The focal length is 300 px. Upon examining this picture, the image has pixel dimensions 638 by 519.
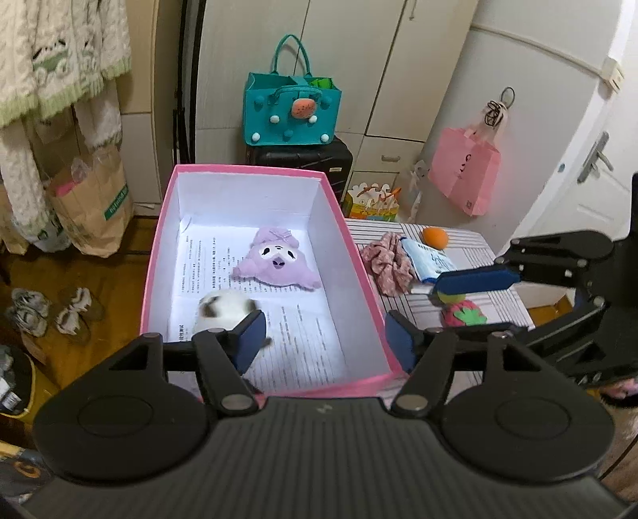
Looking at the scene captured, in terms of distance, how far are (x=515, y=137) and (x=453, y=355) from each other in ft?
3.551

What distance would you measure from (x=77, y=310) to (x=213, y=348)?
1168 mm

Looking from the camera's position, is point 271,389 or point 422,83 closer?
point 271,389

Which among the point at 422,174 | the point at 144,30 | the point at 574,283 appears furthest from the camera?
the point at 422,174

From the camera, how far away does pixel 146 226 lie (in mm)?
1239

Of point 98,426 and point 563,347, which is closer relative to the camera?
point 98,426

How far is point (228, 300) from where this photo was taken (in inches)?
10.53

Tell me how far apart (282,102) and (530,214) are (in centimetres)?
89.0

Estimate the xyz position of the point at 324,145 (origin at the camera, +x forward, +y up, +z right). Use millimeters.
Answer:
(992, 349, 9)

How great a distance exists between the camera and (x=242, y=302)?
26.9cm

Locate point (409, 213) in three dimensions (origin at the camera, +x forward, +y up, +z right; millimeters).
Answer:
(1402, 161, 426)

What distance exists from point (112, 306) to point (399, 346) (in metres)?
1.197

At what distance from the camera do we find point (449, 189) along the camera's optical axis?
3.617ft

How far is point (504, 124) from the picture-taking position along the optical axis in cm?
87.3

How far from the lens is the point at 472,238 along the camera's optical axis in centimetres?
59.0

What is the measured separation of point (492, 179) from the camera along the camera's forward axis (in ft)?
3.070

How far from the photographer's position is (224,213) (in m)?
0.413

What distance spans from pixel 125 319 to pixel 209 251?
838 millimetres

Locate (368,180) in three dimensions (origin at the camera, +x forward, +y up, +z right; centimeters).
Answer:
(141.0, 31.9, 22.5)

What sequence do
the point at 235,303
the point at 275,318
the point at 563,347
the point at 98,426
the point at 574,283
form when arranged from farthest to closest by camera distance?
the point at 275,318 → the point at 235,303 → the point at 574,283 → the point at 563,347 → the point at 98,426

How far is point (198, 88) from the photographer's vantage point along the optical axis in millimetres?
841

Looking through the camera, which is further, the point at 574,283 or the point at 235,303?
the point at 235,303

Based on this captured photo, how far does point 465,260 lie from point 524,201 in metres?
0.547
